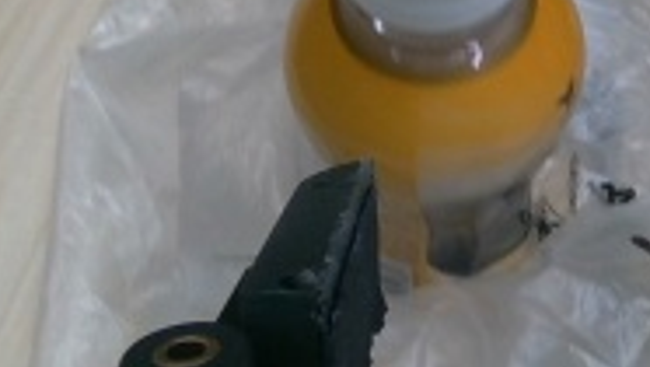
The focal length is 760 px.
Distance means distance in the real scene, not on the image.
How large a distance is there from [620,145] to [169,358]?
208 mm

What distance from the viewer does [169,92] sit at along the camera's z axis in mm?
270

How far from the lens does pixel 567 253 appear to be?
0.631ft

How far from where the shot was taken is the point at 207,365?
69 millimetres

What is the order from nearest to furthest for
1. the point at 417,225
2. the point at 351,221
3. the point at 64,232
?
the point at 351,221 < the point at 417,225 < the point at 64,232

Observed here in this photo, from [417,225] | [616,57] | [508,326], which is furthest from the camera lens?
[616,57]

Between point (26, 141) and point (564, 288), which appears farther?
point (26, 141)

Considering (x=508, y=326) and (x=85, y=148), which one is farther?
(x=85, y=148)

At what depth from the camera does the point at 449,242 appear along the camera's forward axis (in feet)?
0.57

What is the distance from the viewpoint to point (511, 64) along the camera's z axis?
0.424ft

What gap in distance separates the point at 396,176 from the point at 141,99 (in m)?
0.15

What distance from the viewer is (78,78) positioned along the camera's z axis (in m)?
0.28

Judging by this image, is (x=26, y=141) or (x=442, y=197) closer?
(x=442, y=197)

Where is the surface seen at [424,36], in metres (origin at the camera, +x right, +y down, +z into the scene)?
(0.016, -0.023, 0.119)

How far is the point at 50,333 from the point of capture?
0.874 feet

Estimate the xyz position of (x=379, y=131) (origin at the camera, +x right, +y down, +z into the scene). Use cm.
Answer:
(1.0, -0.9, 13.5)

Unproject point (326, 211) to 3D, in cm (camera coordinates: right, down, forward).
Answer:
(0.1, 0.3, 9.0)

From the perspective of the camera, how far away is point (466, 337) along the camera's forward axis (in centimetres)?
18.3

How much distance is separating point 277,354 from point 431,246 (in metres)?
0.11

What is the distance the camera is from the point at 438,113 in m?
0.13

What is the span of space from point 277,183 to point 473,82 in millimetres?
70

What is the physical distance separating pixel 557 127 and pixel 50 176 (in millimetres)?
203

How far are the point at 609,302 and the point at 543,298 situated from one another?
0.67 inches
